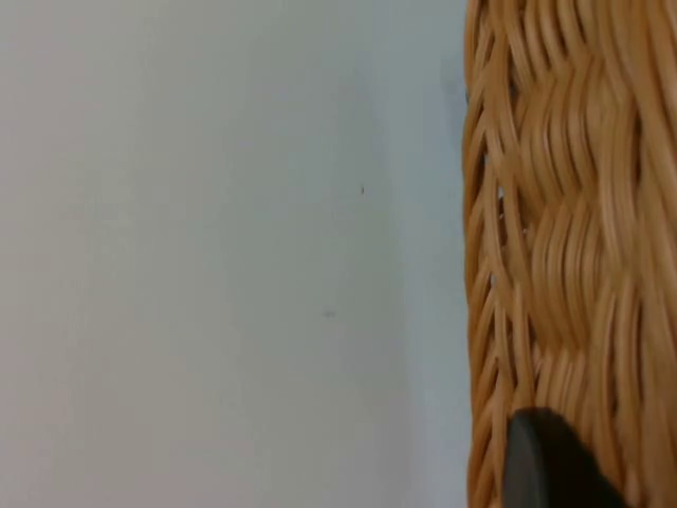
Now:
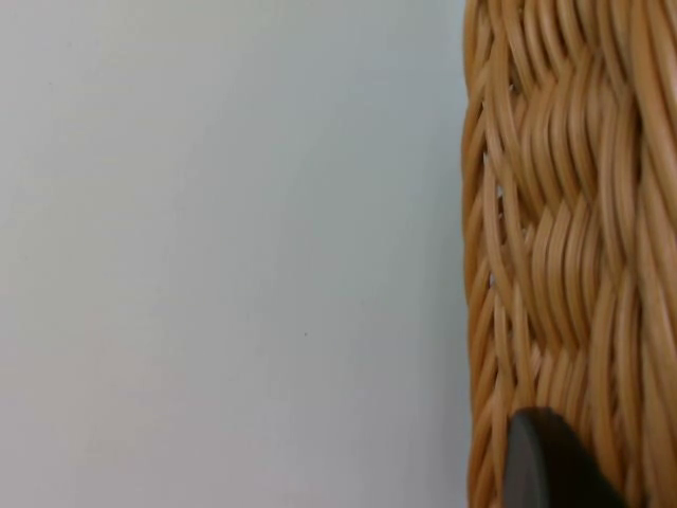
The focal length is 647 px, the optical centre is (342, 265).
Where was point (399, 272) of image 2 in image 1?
[226, 424]
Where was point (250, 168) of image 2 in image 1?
[40, 358]
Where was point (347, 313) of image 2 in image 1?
[168, 482]
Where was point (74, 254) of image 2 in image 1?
out of view
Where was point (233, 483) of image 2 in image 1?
out of view
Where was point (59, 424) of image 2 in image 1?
out of view
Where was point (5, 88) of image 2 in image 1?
out of view
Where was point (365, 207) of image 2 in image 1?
[180, 366]
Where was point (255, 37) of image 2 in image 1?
[35, 225]
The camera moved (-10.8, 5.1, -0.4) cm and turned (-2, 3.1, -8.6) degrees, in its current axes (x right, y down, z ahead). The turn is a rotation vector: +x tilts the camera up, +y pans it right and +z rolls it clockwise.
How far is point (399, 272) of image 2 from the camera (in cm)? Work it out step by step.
Match in image 1: (226, 424)
Lens distortion: small
With the camera's turn undone = (226, 424) rotated by (2, -3.1, 8.6) degrees = (170, 380)
Disparity in x = 170 - 399 = -229 px
Pixels from centre = 170 - 342 = -172 px
Depth = (focal length * move right - pixels from centre * move ahead) / disparity = (647 * (-10.8) - (-172) * (-0.4)) / (-229) = (-6987.6 - 68.8) / (-229) = -7056.4 / (-229) = 30.8 cm
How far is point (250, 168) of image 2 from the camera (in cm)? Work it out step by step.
Match in image 1: (40, 358)
Lens distortion: small
With the camera's turn undone = (40, 358) rotated by (2, -3.1, 8.6) degrees = (-12, 287)
Disparity in x = -12 - 250 = -262 px
Pixels from centre = -12 - 342 = -354 px
Depth = (focal length * move right - pixels from centre * move ahead) / disparity = (647 * (-10.8) - (-354) * (-0.4)) / (-262) = (-6987.6 - 141.6) / (-262) = -7129.2 / (-262) = 27.2 cm
